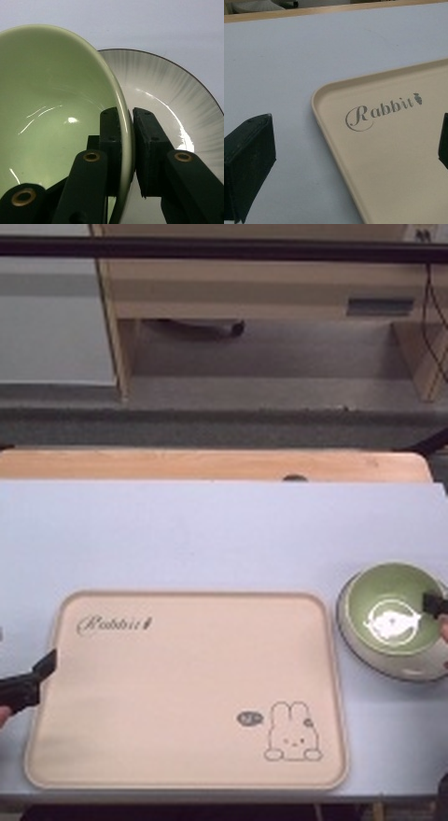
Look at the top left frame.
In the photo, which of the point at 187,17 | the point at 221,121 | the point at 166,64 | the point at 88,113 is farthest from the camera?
the point at 187,17

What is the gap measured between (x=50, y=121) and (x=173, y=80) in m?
0.105

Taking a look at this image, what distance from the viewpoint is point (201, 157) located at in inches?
6.14

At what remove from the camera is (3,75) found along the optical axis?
0.105 meters

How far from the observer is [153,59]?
6.89 inches

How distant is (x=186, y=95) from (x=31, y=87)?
0.119 metres

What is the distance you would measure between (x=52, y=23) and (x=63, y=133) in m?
0.181

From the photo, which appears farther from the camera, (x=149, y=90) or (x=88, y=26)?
(x=88, y=26)

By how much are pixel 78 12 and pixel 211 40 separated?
0.520 feet

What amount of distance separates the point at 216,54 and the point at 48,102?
0.166m

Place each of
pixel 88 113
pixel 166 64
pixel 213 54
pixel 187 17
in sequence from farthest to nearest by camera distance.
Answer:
1. pixel 187 17
2. pixel 213 54
3. pixel 166 64
4. pixel 88 113

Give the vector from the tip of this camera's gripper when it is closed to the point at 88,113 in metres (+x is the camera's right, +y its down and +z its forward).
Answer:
(-0.021, -0.006, 0.009)

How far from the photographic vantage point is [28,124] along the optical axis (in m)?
0.130

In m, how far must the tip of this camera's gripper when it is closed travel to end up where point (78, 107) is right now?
0.030

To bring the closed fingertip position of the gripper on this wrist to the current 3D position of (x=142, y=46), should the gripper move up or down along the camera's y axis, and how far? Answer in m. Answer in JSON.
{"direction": "up", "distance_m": 0.076}

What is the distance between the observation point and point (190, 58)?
202mm

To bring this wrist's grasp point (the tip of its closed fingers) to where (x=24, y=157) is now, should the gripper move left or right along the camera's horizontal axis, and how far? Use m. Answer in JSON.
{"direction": "left", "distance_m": 0.063}

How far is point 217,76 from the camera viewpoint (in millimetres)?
190

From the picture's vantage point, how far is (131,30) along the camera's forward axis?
0.227 metres

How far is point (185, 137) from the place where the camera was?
0.166 metres

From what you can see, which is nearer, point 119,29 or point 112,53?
point 112,53

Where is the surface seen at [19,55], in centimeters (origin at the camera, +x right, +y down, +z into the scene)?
(-4.6, -2.8, 10.0)

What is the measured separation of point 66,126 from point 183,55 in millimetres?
142

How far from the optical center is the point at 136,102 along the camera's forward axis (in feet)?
0.609

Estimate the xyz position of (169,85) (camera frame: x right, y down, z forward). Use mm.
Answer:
(49, -23, 175)

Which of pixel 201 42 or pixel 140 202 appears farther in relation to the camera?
pixel 201 42

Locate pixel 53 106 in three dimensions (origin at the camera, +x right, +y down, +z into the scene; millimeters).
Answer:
(-37, -3, 129)
